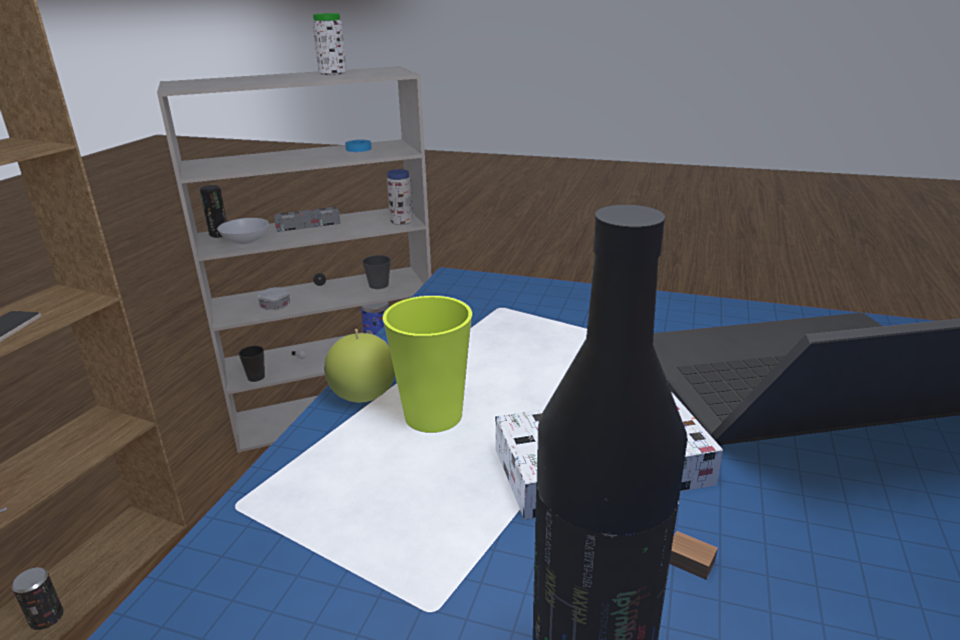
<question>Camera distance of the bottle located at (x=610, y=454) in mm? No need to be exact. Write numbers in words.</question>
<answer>three hundred eighteen millimetres</answer>
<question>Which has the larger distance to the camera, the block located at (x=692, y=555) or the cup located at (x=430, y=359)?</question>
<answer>the cup</answer>
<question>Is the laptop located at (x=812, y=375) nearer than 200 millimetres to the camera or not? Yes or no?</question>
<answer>no</answer>
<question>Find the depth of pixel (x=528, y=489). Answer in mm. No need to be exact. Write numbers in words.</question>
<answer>five hundred thirty-eight millimetres</answer>
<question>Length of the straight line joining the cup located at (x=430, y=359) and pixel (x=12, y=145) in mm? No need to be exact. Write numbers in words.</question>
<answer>one thousand one hundred thirty-nine millimetres</answer>
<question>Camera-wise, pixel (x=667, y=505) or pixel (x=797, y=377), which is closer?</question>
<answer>pixel (x=667, y=505)</answer>
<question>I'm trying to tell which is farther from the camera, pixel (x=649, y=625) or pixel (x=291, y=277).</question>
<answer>pixel (x=291, y=277)</answer>
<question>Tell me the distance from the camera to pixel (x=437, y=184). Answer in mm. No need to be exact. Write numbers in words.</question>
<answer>four thousand four hundred eighty-eight millimetres</answer>
